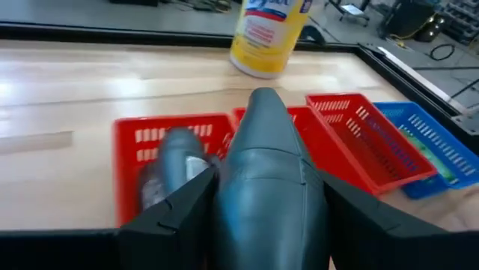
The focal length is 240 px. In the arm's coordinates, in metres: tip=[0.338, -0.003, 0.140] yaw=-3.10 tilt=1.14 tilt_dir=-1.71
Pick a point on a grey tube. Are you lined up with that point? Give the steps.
Grey tube: at (262, 151)
Spot straight below the gripper: (263, 180)
Gap right in the image ≈ -0.012 m
Gap up in the image ≈ -0.004 m
Image right, in the arm's axes = (cos(yaw), sin(yaw)) = (cos(-3.10), sin(-3.10)) = (-0.999, -0.042)
Image up, in the arm's axes = (-sin(yaw), cos(yaw)) = (0.042, -0.999)
Move = gap right × image right + gap up × image up = -0.012 × (-0.999, -0.042) + (-0.004) × (0.042, -0.999) = (0.012, 0.005) m
Goal = tip + move = (0.338, -0.003) + (0.012, 0.005) = (0.350, 0.002) m
Distance to move = √(0.012² + 0.005²) = 0.013 m
Lined up (within 0.02 m)? 0.013 < 0.02, so yes
